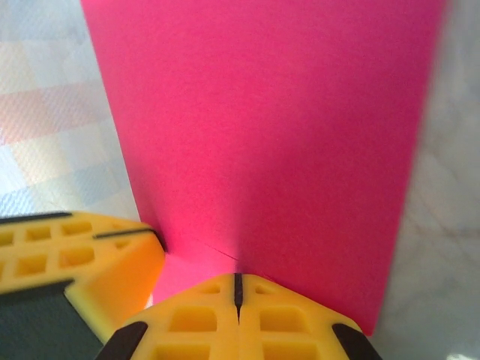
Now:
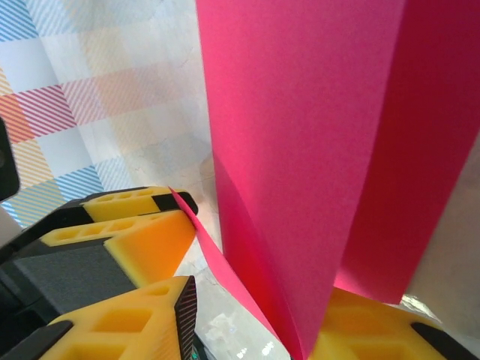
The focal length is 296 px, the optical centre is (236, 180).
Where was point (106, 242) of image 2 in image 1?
moved
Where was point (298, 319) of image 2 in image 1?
on the gripper
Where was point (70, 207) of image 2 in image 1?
moved
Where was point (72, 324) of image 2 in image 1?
on the gripper
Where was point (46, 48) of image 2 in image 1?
out of view
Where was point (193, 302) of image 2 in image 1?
on the gripper
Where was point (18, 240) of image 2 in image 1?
out of view
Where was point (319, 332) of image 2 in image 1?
on the gripper
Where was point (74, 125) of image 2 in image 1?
out of view
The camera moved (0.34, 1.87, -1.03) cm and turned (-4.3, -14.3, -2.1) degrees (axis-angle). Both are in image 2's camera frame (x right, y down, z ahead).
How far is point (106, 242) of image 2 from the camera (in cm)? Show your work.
Same point in image 1: it moved, so can't triangulate
Depth by eye ≈ 11.6 cm
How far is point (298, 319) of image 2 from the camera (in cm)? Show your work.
Same point in image 1: it moves with the camera, so can't triangulate
Depth by eye ≈ 7.3 cm
